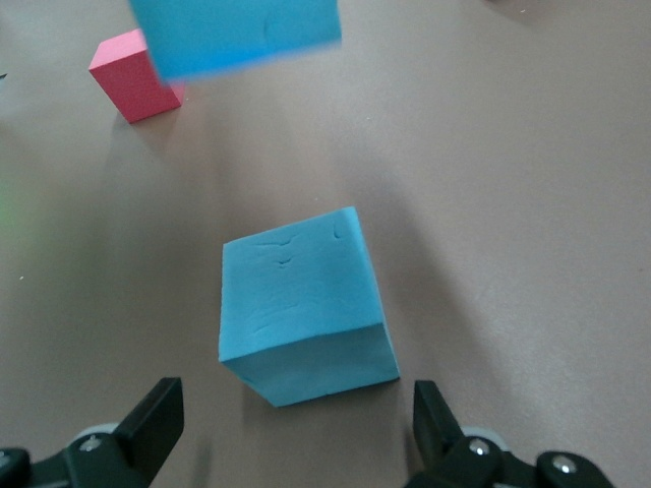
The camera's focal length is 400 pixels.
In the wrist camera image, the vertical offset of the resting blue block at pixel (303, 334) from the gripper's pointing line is 0.028 m up.
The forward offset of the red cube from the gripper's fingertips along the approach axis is 0.220 m.
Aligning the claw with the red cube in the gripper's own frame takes 0.177 m left and 0.200 m up.
